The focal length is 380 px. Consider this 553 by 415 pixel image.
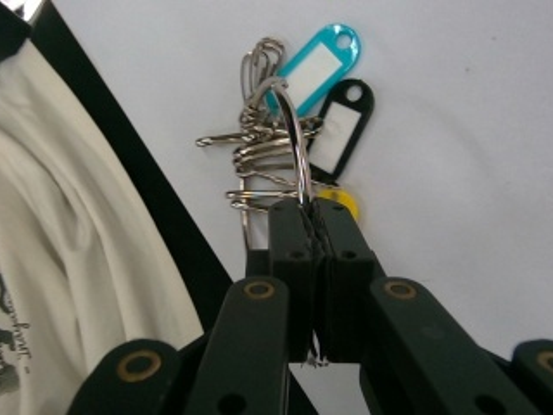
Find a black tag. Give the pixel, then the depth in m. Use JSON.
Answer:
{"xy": [341, 127], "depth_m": 0.162}

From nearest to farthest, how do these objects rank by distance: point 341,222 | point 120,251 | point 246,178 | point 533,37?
point 341,222 < point 533,37 < point 246,178 < point 120,251

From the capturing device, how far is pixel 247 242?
188mm

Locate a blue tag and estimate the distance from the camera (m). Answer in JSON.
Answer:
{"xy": [317, 66], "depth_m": 0.163}

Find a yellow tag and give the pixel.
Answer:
(349, 203)

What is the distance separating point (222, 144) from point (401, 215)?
9.4 cm

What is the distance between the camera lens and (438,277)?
0.154m

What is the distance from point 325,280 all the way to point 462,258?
9.0cm

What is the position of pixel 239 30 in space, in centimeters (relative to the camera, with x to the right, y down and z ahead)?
(-1.8, -8.6, 18.1)

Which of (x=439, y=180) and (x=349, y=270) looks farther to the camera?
(x=439, y=180)

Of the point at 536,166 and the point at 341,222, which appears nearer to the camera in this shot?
the point at 341,222

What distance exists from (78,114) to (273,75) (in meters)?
0.203

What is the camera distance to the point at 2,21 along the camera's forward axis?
385mm

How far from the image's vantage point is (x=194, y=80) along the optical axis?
0.194 m

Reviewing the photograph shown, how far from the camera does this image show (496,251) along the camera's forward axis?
0.475 feet

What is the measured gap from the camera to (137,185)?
0.960 feet

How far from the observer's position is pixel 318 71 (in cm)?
16.3

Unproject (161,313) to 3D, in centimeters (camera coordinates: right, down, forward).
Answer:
(-8.7, 8.1, 28.4)

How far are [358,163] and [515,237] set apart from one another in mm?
66

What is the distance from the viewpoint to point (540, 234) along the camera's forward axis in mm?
138
